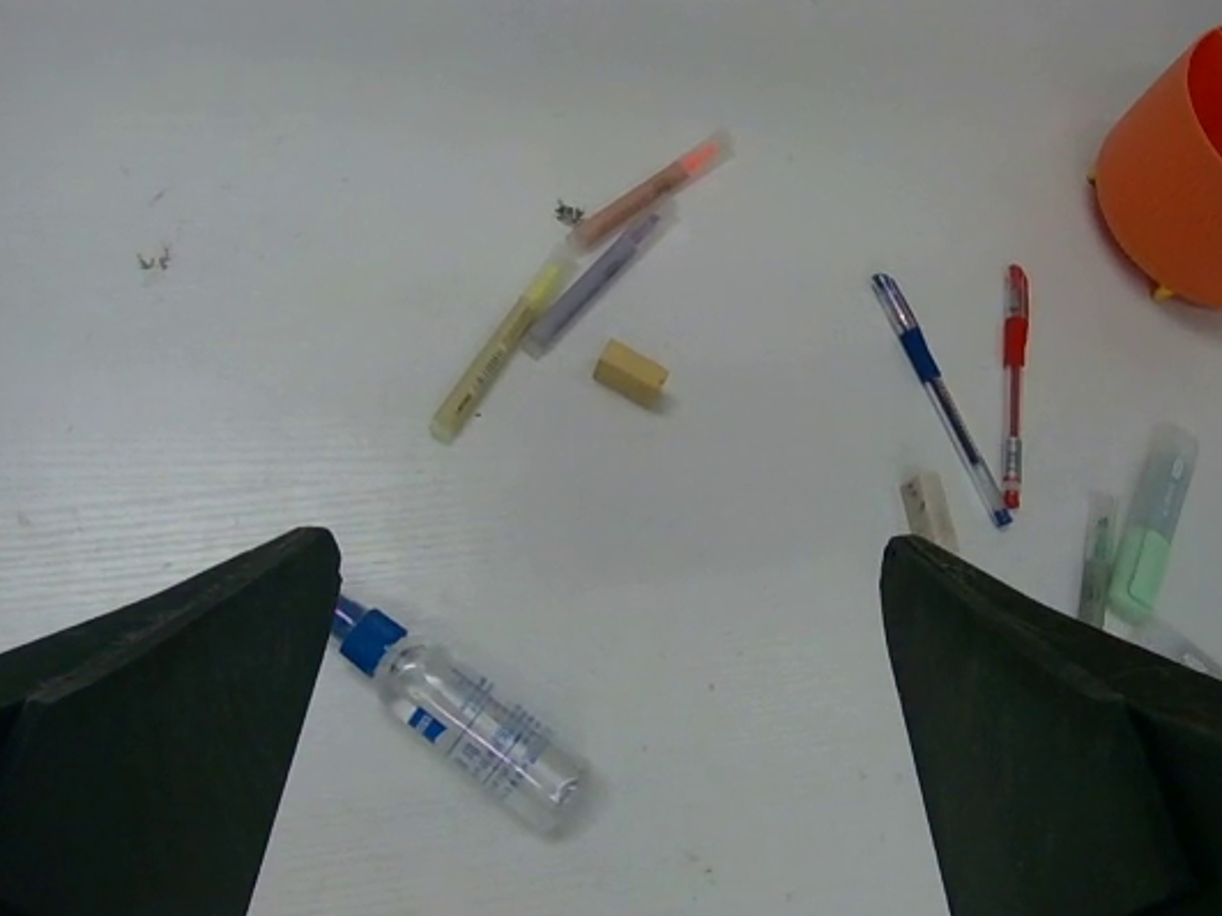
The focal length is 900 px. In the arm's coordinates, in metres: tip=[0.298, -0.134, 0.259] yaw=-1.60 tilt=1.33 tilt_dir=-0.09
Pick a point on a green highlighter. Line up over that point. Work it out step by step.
Green highlighter: pixel (1165, 477)
Where the gripper would land: (486, 725)
Gap right in the picture: about 0.354 m
Gap up in the picture: about 0.144 m
Picture right, in the arm's axes = (cos(yaw), sin(yaw)) = (cos(-1.60), sin(-1.60)) = (-0.029, -1.000)
Picture up, in the arm's axes = (-sin(yaw), cos(yaw)) = (1.000, -0.029)
Move = gap right * picture right + gap up * picture up = 0.354 * (-0.029, -1.000) + 0.144 * (1.000, -0.029) = (0.134, -0.358) m
New position = tip + move = (0.298, -0.134) + (0.134, -0.358) = (0.432, -0.492) m
Length of the move = sqrt(0.134^2 + (-0.358)^2) = 0.382 m
Lined up before the move (within 0.02 m)? 0.382 >= 0.02, so no
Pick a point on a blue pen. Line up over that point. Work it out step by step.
Blue pen: pixel (889, 293)
Where the gripper would land: (486, 725)
Gap right in the picture: about 0.199 m
Gap up in the picture: about 0.235 m
Picture right, in the arm's axes = (cos(yaw), sin(yaw)) = (cos(-1.60), sin(-1.60)) = (-0.029, -1.000)
Picture up, in the arm's axes = (-sin(yaw), cos(yaw)) = (1.000, -0.029)
Move = gap right * picture right + gap up * picture up = 0.199 * (-0.029, -1.000) + 0.235 * (1.000, -0.029) = (0.229, -0.206) m
New position = tip + move = (0.298, -0.134) + (0.229, -0.206) = (0.527, -0.340) m
Length of the move = sqrt(0.229^2 + (-0.206)^2) = 0.308 m
Lined up before the move (within 0.02 m)? 0.308 >= 0.02, so no
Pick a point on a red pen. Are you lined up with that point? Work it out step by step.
Red pen: pixel (1018, 288)
Where the gripper would land: (486, 725)
Gap right in the picture: about 0.281 m
Gap up in the picture: about 0.251 m
Picture right, in the arm's axes = (cos(yaw), sin(yaw)) = (cos(-1.60), sin(-1.60)) = (-0.029, -1.000)
Picture up, in the arm's axes = (-sin(yaw), cos(yaw)) = (1.000, -0.029)
Move = gap right * picture right + gap up * picture up = 0.281 * (-0.029, -1.000) + 0.251 * (1.000, -0.029) = (0.243, -0.288) m
New position = tip + move = (0.298, -0.134) + (0.243, -0.288) = (0.541, -0.422) m
Length of the move = sqrt(0.243^2 + (-0.288)^2) = 0.377 m
Lined up (within 0.02 m)? 0.377 >= 0.02, so no
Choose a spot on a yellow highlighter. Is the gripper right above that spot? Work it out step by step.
Yellow highlighter: pixel (491, 362)
Where the gripper would land: (486, 725)
Gap right in the picture: about -0.009 m
Gap up in the picture: about 0.165 m
Picture right, in the arm's axes = (cos(yaw), sin(yaw)) = (cos(-1.60), sin(-1.60)) = (-0.029, -1.000)
Picture up, in the arm's axes = (-sin(yaw), cos(yaw)) = (1.000, -0.029)
Move = gap right * picture right + gap up * picture up = -0.009 * (-0.029, -1.000) + 0.165 * (1.000, -0.029) = (0.165, 0.004) m
New position = tip + move = (0.298, -0.134) + (0.165, 0.004) = (0.463, -0.130) m
Length of the move = sqrt(0.165^2 + 0.004^2) = 0.165 m
Lined up (within 0.02 m)? 0.165 >= 0.02, so no
